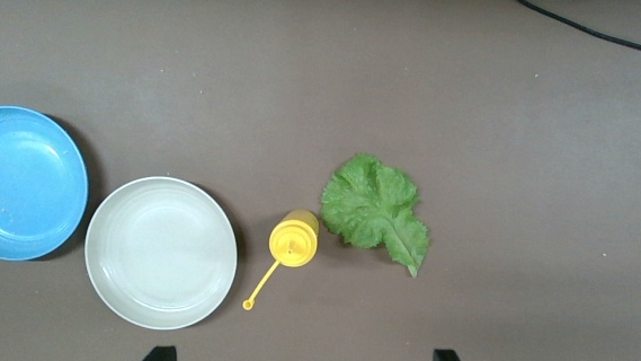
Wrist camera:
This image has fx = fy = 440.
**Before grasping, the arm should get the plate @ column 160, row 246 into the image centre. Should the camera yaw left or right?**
left

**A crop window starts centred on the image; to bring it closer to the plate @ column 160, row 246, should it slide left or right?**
left

